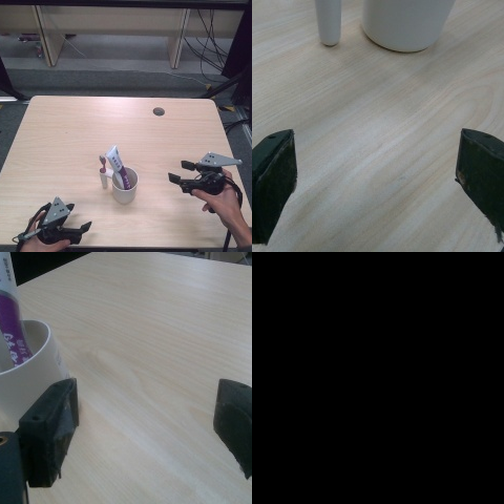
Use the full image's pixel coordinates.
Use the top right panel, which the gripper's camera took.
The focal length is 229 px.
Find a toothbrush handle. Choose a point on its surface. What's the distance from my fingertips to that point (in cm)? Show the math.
Where the fingertips would meet: pixel (378, 141), depth ≈ 11.4 cm
Toothbrush handle: pixel (328, 20), depth ≈ 16.9 cm
Forward = object depth - fingertip depth = 16.9 - 11.4 = 5.5 cm
Right of the fingertips ≈ -3.3 cm
Down from the fingertips ≈ -8.6 cm
Straight-line distance = √(forward² + right² + down²) = √(5.5² + (-3.3)² + (-8.6)²) = 10.7 cm
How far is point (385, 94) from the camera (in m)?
0.17
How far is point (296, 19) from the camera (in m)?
0.21
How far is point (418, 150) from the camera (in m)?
0.14
